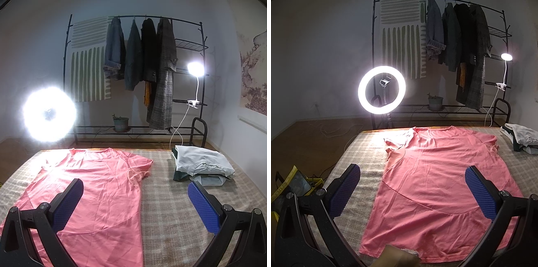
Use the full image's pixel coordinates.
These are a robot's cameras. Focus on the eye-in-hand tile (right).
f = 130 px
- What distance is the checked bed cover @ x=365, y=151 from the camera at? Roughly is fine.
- about 53 centimeters
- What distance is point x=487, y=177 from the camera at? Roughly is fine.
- about 32 centimeters
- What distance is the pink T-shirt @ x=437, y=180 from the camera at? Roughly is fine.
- about 35 centimeters
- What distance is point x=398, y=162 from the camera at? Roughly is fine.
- about 45 centimeters
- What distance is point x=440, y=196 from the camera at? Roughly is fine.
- about 30 centimeters
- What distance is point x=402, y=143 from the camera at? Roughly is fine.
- about 56 centimeters
